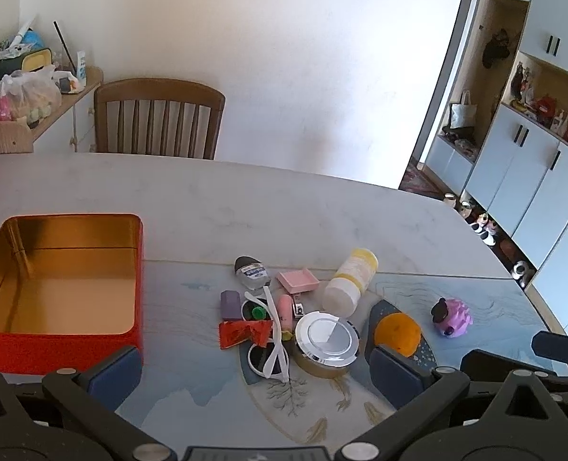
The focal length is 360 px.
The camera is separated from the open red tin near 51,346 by 24.3 centimeters.
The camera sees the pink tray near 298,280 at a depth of 44.6 centimeters.
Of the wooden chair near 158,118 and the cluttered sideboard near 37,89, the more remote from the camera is the wooden chair.
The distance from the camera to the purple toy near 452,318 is 41.1 centimeters.
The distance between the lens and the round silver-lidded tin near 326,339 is 36.2 centimeters.
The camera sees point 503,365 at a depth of 13.7 centimeters.
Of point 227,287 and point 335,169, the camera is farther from point 335,169.
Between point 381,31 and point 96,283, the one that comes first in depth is point 96,283.
